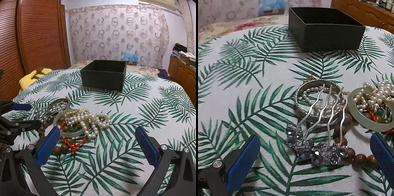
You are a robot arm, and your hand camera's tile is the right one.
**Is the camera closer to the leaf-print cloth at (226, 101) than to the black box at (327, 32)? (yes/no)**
Yes.

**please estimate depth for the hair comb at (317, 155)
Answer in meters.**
0.116

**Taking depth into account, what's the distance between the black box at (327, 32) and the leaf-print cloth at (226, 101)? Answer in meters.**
0.191

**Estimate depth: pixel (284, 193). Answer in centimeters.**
10.2

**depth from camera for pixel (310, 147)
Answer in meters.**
0.121

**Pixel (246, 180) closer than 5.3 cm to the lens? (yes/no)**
No.

